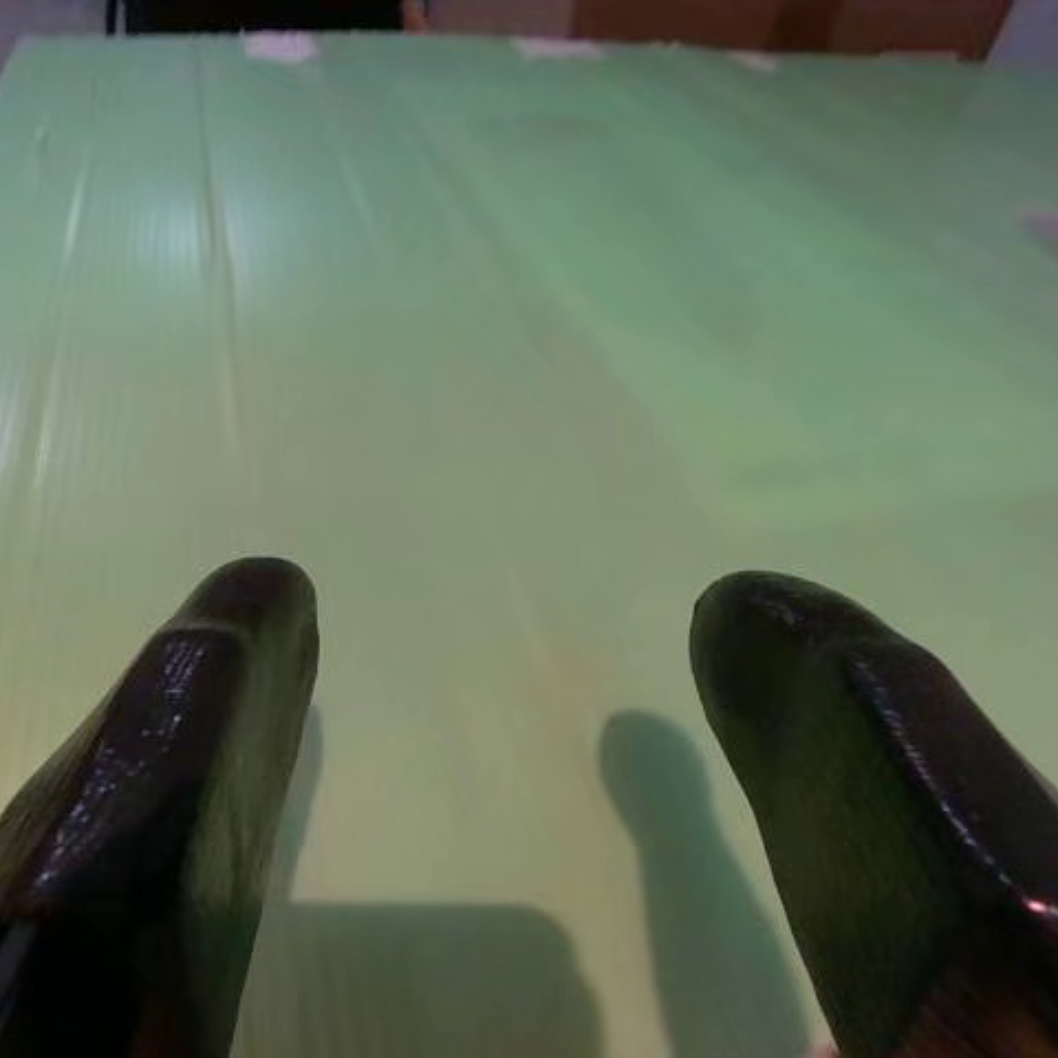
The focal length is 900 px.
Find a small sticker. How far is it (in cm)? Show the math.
Position in the image: (258, 45)
Edges: (245, 48), (318, 48)
Apparent size = 318 − 245 = 73 px
Actual size ≈ 3.4 cm
Distance = focal length × actual size / apparent size = 900 × 3.4 / 73 = 41.9 cm
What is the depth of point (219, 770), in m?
0.07
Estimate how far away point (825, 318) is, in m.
0.26
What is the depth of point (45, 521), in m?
0.17
